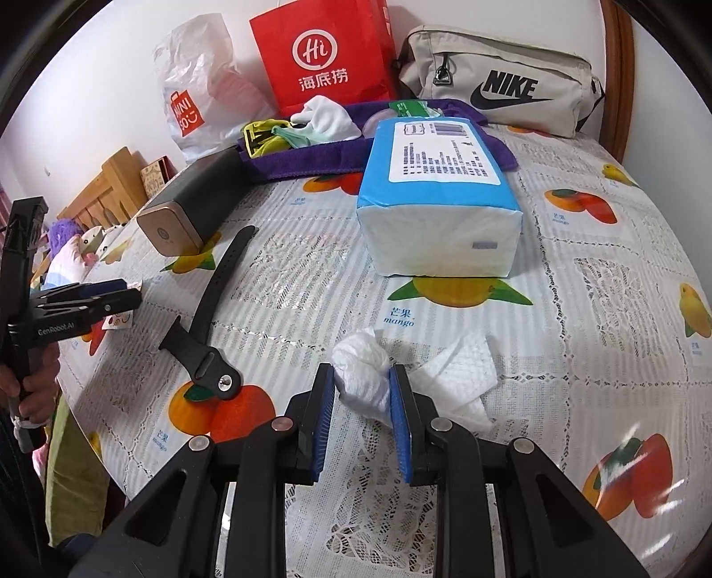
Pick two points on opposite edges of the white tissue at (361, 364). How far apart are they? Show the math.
Actual span ≈ 3.9 cm
Edges: (355, 332), (371, 418)
Span in pixels = √((371 − 355)² + (418 − 332)²) = 87 px
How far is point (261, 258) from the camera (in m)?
0.210
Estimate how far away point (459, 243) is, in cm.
14.2
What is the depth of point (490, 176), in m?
0.133
